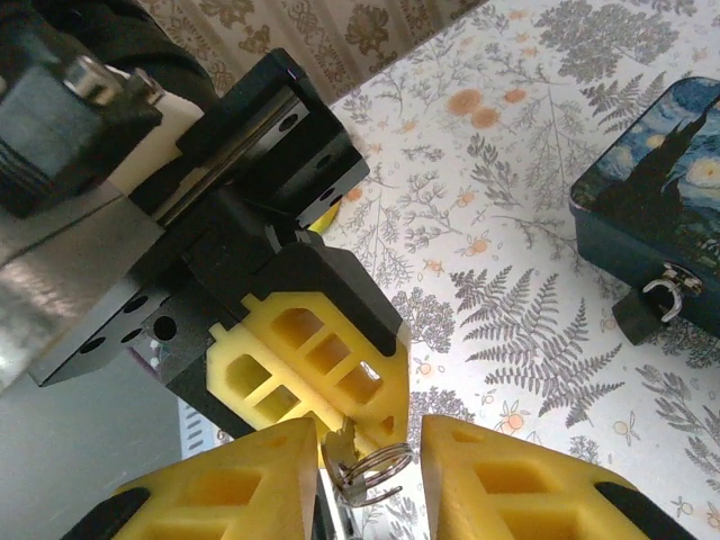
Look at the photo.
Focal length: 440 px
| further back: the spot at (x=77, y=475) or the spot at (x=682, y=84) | spot at (x=77, y=475) |
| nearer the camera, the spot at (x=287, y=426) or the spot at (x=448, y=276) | spot at (x=287, y=426) |
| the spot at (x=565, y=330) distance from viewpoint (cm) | 33.4 |
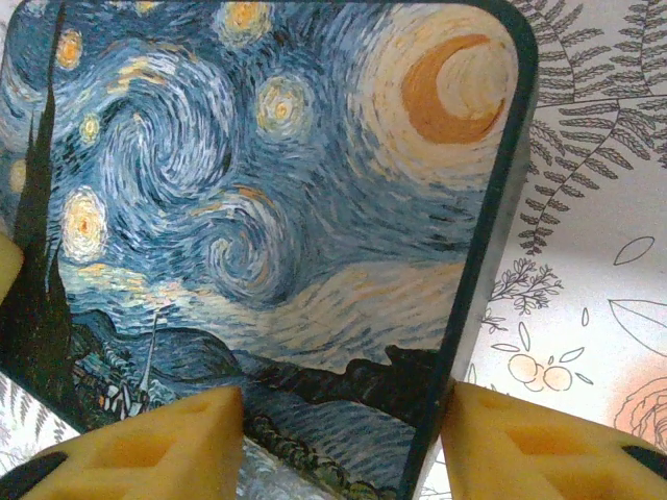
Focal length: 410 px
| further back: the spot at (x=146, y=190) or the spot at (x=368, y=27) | spot at (x=146, y=190) |
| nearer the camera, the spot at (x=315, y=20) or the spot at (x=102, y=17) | spot at (x=315, y=20) |
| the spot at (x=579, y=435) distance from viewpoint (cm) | 6.6 |
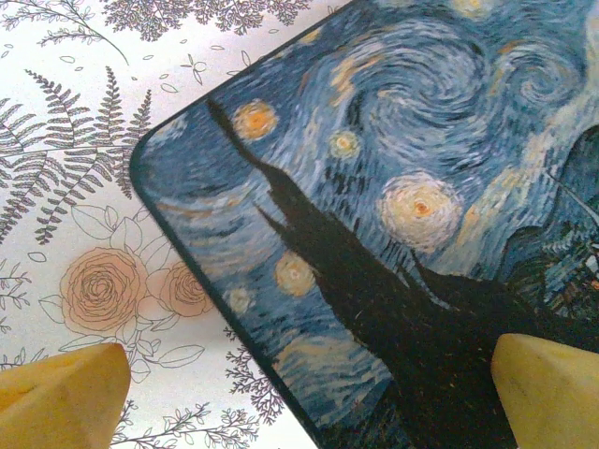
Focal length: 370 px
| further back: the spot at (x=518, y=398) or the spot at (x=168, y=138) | spot at (x=168, y=138) |
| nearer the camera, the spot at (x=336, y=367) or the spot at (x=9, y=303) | spot at (x=336, y=367) |
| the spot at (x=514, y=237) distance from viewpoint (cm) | 10.5 |
